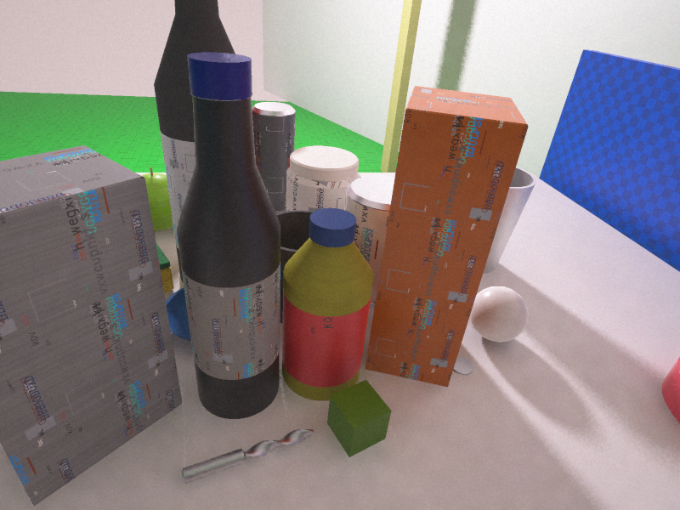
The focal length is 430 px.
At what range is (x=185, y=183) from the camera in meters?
0.365

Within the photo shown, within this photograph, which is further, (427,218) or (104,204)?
(427,218)

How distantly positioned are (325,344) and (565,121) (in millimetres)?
678

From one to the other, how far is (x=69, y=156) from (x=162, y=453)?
19.0cm

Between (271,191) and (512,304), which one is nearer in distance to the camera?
(512,304)

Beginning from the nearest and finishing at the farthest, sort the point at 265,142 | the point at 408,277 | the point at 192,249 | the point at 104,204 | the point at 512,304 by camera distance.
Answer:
1. the point at 104,204
2. the point at 192,249
3. the point at 408,277
4. the point at 512,304
5. the point at 265,142

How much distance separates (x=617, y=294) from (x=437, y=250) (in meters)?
0.315

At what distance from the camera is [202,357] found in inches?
11.04

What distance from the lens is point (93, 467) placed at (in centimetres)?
26.8

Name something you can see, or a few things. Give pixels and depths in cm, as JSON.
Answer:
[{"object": "cube", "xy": [358, 417], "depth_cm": 28.0}, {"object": "bottle", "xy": [325, 308], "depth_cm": 27.8}, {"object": "coin", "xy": [463, 366], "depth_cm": 36.4}]

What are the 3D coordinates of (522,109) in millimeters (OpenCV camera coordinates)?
(1092, -873, 2593)

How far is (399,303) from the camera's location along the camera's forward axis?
0.314 meters

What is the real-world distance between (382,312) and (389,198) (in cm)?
11.1

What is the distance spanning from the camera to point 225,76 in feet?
0.659

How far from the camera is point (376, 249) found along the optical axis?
390 millimetres

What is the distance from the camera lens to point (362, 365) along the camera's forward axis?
35.9 cm

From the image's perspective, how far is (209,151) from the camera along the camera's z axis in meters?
0.219

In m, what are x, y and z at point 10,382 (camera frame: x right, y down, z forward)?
(-0.158, 0.061, 0.208)
